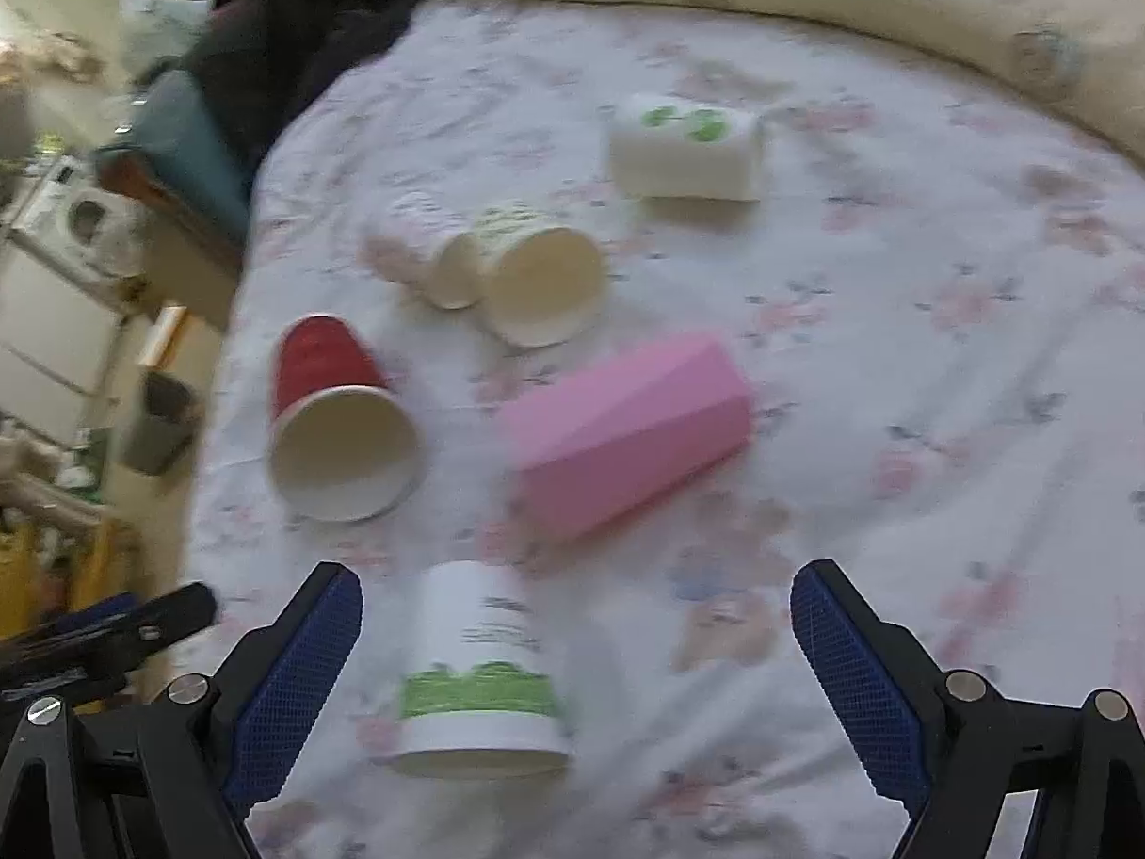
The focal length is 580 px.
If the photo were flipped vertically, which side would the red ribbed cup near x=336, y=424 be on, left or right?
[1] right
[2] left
[2] left
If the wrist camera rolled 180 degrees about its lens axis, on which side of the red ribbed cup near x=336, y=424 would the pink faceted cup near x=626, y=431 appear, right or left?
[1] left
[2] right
[1] left
